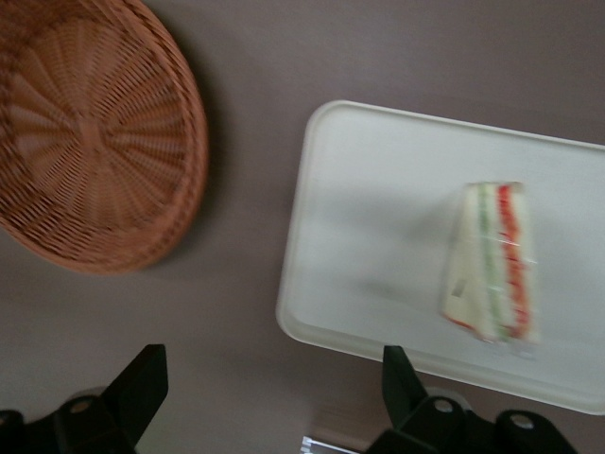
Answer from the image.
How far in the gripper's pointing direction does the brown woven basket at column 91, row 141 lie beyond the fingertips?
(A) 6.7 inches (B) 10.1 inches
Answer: B
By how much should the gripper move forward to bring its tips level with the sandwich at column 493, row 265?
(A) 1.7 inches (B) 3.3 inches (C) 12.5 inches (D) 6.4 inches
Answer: D
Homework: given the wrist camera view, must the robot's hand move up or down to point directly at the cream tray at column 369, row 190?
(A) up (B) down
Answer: A
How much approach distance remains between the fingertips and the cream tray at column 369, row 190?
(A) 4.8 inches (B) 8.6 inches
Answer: B
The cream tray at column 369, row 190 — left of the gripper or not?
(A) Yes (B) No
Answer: B
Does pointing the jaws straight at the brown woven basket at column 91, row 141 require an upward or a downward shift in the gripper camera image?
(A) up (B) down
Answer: A
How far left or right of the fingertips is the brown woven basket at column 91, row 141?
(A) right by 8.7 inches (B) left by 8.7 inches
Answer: B
